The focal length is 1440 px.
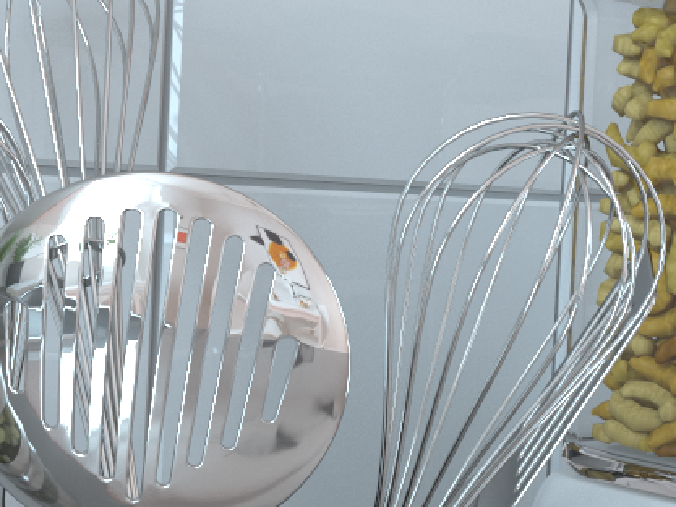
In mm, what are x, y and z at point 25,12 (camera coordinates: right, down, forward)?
(-92, -72, 435)

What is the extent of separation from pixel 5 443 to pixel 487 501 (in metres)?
0.10

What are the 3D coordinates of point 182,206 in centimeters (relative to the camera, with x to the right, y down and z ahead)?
(-2, -1, 21)

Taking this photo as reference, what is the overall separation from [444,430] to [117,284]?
0.23m

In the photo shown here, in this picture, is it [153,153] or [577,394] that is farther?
[153,153]

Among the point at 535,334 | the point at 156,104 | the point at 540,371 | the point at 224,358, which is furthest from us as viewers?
the point at 535,334

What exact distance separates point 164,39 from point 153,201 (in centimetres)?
26

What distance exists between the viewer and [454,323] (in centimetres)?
55

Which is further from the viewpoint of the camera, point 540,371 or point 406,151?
point 406,151

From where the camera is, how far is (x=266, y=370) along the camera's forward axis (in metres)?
0.21

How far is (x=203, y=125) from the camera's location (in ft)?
1.56

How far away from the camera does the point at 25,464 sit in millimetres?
218

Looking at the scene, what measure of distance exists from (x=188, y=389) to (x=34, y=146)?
0.80 ft

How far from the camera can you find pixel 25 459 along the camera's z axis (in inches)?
8.6

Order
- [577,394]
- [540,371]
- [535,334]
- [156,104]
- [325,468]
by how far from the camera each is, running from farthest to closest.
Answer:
[535,334]
[325,468]
[156,104]
[577,394]
[540,371]

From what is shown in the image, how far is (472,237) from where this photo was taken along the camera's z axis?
551mm

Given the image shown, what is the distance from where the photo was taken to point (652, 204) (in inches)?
14.6

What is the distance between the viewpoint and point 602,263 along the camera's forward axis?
39 cm

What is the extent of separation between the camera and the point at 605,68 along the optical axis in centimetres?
38

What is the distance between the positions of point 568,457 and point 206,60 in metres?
0.18

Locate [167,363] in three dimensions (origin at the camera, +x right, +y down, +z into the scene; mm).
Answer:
(-24, 16, 210)

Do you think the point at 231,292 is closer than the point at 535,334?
Yes

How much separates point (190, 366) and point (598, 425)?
200 millimetres
